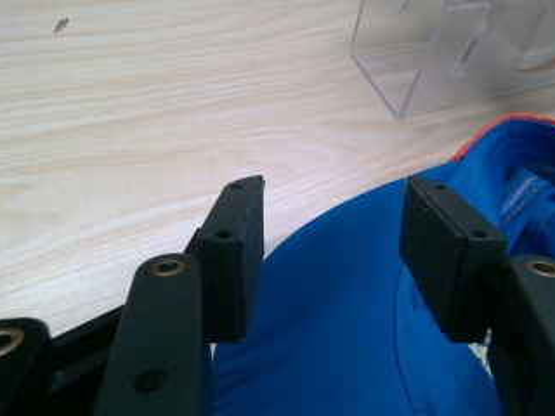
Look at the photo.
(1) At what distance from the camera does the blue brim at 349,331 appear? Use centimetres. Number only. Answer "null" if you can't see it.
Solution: 14.2
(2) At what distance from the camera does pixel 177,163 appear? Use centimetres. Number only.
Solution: 19.1
